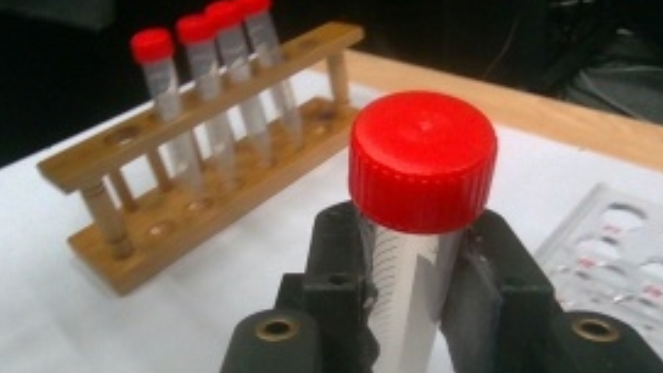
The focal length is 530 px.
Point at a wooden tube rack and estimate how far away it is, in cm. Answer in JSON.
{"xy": [149, 225], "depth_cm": 35.4}
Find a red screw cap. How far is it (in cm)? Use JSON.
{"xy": [422, 140], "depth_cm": 6.1}
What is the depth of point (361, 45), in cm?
161.1
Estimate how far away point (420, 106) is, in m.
0.065
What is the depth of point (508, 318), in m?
0.070
